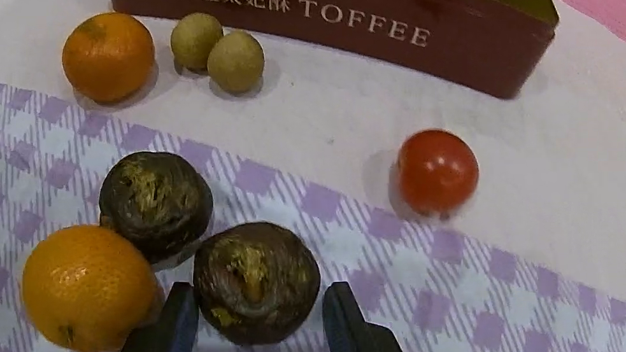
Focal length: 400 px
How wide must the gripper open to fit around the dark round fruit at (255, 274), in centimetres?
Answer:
Looks like 3.7 centimetres.
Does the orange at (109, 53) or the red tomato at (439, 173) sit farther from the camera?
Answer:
The orange is further.
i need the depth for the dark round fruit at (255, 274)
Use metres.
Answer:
It's about 0.107 metres away.
